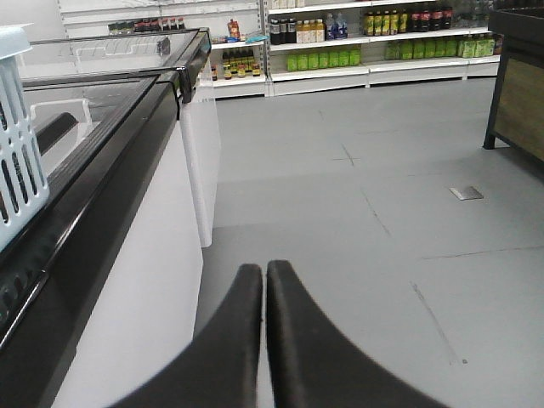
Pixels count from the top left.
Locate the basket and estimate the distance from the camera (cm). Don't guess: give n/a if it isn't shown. (17, 144), 33.9 cm
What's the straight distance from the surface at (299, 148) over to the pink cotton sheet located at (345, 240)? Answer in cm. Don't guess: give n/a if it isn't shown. n/a
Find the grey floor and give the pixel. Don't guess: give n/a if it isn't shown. (382, 221)
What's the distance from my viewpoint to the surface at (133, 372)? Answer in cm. approx. 51.2 cm
